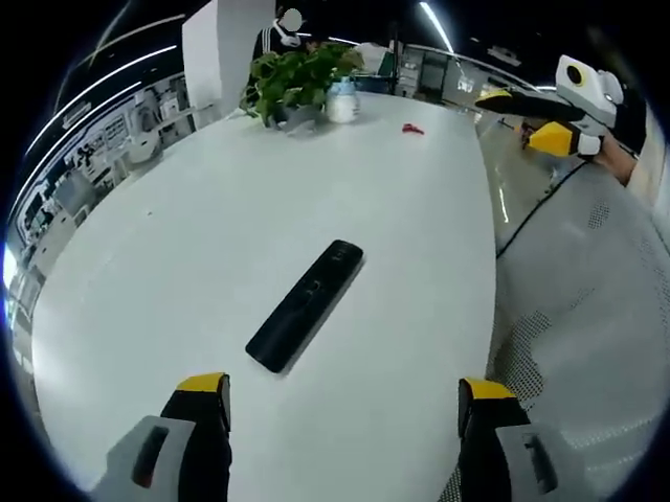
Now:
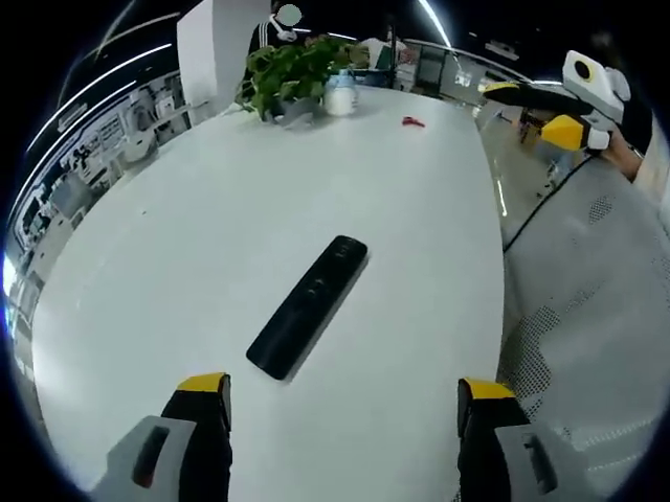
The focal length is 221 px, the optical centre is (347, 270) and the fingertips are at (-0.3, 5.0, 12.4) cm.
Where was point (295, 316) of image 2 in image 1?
[293, 315]
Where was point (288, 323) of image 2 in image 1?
[286, 322]
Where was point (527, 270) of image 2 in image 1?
[520, 275]
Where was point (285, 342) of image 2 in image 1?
[282, 338]
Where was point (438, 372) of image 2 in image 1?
[432, 374]
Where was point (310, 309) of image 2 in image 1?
[307, 308]
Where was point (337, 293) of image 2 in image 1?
[333, 293]
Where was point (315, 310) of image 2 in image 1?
[312, 309]
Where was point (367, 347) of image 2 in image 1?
[361, 345]
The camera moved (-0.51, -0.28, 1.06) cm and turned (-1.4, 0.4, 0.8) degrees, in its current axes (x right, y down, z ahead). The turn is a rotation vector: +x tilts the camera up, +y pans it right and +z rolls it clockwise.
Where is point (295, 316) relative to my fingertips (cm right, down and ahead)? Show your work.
In image 1: (293, 315)
Lens distortion: small
Corrected for the turn = (293, 315) rotated by (1.4, -0.4, -0.8) degrees = (292, 310)
Parallax in y = 310 − 316 = -6 px, too small to triangulate
Depth ≈ 17.3 cm
Right of the camera ≈ -4.2 cm
Down from the camera ≈ 3.7 cm
Offset = (right, down, depth) − fingertips = (-4.2, 3.7, 17.3) − (-0.3, 5.0, 12.4) = (-3.9, -1.3, 4.9) cm
Is that point where the fingertips would close? no
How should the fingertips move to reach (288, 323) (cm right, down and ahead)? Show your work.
In image 1: (286, 322)
Lens distortion: small
Corrected for the turn = (286, 322) rotated by (1.4, -0.4, -0.8) degrees = (285, 317)
Parallax in y = 317 − 323 = -6 px, too small to triangulate
Depth ≈ 16.9 cm
Right of the camera ≈ -4.7 cm
Down from the camera ≈ 4.3 cm
Offset = (right, down, depth) − fingertips = (-4.7, 4.3, 16.9) − (-0.3, 5.0, 12.4) = (-4.4, -0.7, 4.5) cm
Is that point where the fingertips would close? no
